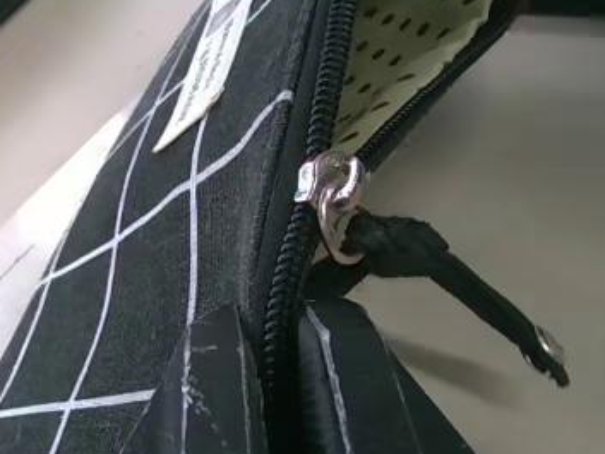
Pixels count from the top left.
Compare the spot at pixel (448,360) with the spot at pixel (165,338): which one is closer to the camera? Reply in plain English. The closer one is the spot at pixel (165,338).
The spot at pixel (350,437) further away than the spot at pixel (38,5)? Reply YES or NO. NO
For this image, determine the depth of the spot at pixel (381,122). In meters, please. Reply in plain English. 0.131 m.
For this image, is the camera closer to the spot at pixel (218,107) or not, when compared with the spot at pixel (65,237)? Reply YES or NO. YES
